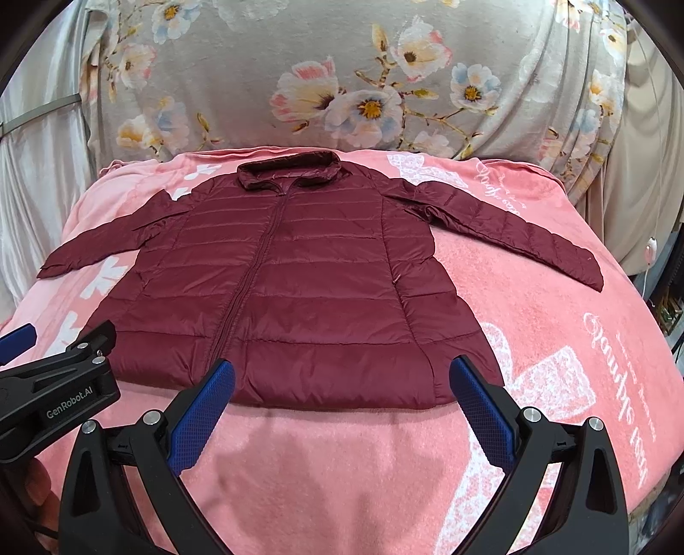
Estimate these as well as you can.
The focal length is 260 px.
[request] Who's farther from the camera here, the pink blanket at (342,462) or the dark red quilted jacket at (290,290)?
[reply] The dark red quilted jacket
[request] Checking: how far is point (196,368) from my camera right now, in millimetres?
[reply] ~210 mm
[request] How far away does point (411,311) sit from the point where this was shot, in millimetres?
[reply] ~281 mm
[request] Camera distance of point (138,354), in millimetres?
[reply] ~208 mm
